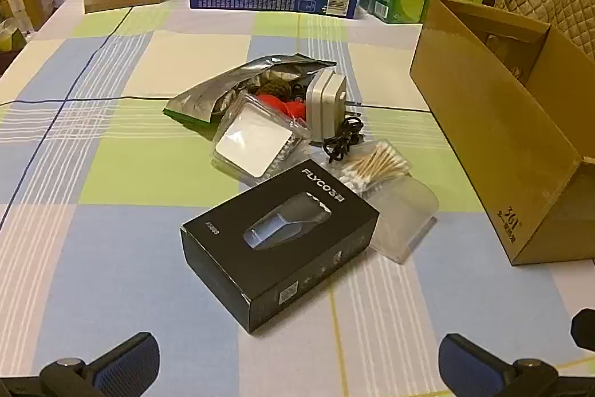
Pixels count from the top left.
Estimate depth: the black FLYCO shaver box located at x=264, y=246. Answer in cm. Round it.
Approx. 29 cm.

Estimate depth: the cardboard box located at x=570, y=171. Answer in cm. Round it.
Approx. 28 cm.

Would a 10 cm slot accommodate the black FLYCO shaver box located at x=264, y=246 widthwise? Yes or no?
Yes.

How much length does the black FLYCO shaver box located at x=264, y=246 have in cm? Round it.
Approx. 13 cm.

